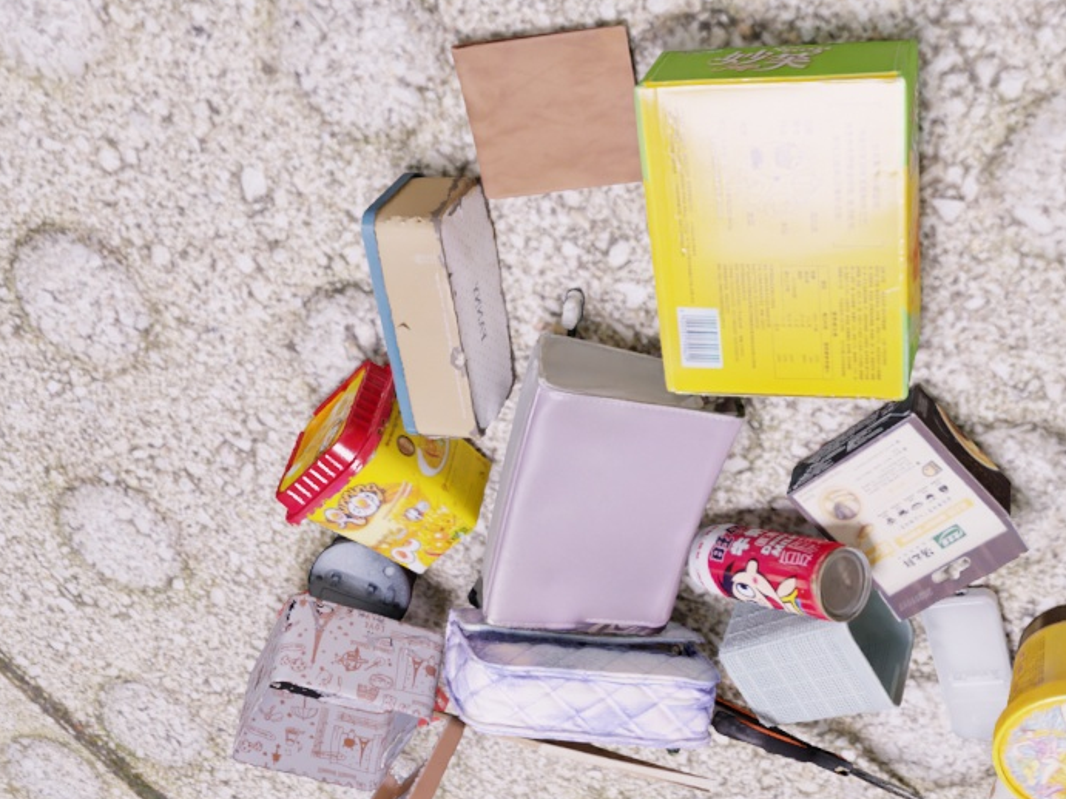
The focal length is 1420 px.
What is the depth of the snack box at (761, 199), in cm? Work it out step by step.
Opposite edges: (784, 44), (782, 396)
Actual size parallel to the image plane ~ 21.5 cm
Size in pixels = sqrt((784 - 782)**2 + (396 - 44)**2) = 352 px
Distance from the camera = focal length * actual size / size in pixels = 1420 * 21.5 / 352 = 86.7 cm
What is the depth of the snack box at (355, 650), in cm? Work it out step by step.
Opposite edges: (272, 635), (437, 680)
Actual size parallel to the image plane ~ 14.7 cm
Size in pixels = sqrt((437 - 272)**2 + (680 - 635)**2) = 171 px
Distance from the camera = focal length * actual size / size in pixels = 1420 * 14.7 / 171 = 122.1 cm
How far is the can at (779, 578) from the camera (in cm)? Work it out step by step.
Opposite edges: (690, 549), (871, 590)
Actual size parallel to the image plane ~ 13.0 cm
Size in pixels = sqrt((871 - 690)**2 + (590 - 549)**2) = 186 px
Distance from the camera = focal length * actual size / size in pixels = 1420 * 13.0 / 186 = 99.2 cm
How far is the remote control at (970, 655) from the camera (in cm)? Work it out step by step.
Opposite edges: (950, 596), (989, 738)
Actual size parallel to the image plane ~ 11.0 cm
Size in pixels = sqrt((989 - 950)**2 + (738 - 596)**2) = 147 px
Distance from the camera = focal length * actual size / size in pixels = 1420 * 11.0 / 147 = 106.3 cm
